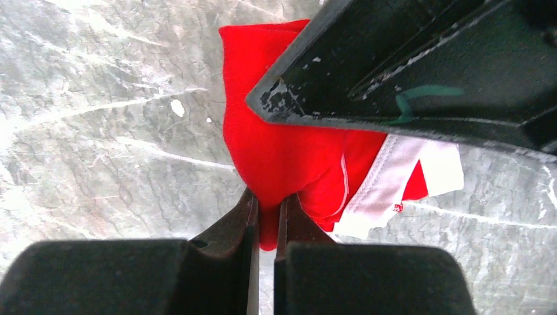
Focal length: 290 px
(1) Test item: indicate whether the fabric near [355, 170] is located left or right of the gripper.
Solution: right
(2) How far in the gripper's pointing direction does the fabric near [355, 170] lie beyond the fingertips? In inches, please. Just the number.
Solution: 0.5
